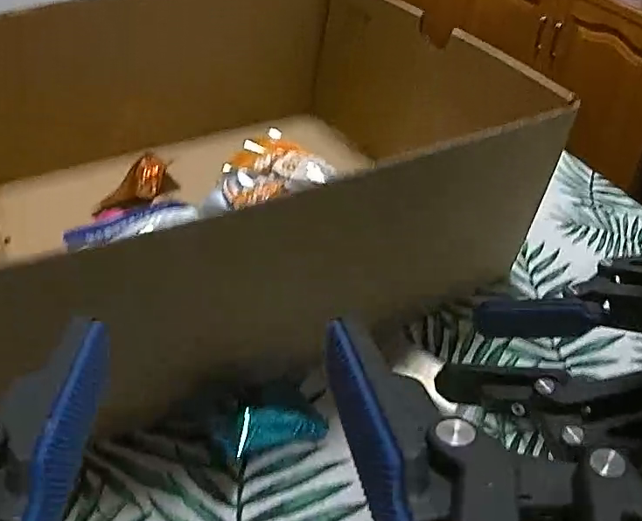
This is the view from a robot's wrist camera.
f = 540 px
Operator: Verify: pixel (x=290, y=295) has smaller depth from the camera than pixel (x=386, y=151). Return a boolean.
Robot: True
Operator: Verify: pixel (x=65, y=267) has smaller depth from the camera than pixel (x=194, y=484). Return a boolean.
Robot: True
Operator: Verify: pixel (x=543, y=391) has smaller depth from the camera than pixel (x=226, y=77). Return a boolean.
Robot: True
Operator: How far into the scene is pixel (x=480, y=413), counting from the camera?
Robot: 25.0 centimetres.
